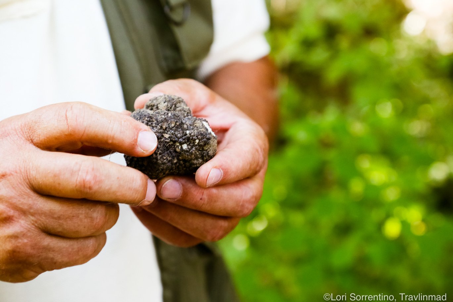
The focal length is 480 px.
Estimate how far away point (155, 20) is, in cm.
35.8
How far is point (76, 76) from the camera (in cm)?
30.5
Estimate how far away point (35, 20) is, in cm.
29.3
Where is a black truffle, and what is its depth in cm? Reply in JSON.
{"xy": [174, 139], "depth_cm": 27.1}
